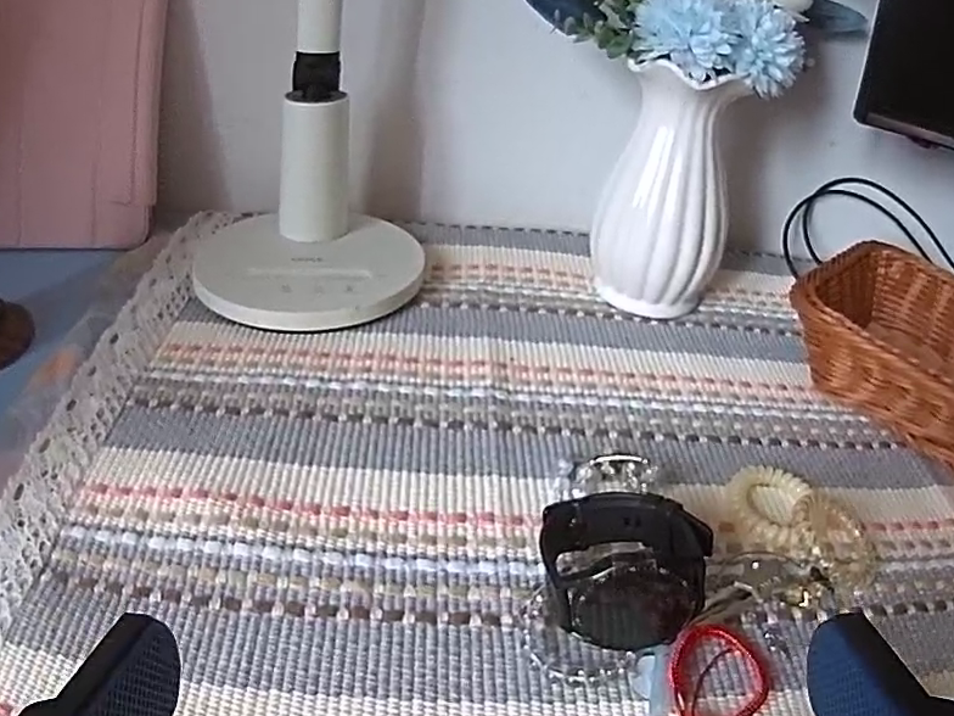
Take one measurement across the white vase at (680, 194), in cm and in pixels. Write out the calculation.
True size ≈ 7.7 cm
Edges: (609, 178), (724, 205)
Apparent size = √((724 − 609)² + (205 − 178)²) = 118 px
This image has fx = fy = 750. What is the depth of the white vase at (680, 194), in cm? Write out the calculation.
Depth = focal length × true size ÷ apparent size = 750 × 7.7 ÷ 118 = 48.9 cm
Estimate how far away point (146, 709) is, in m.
0.089
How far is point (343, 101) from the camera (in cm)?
46.7
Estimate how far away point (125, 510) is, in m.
0.308
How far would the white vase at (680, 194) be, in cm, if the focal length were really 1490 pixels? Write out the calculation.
Depth = focal length × true size ÷ apparent size = 1490 × 7.7 ÷ 118 = 97.2 cm
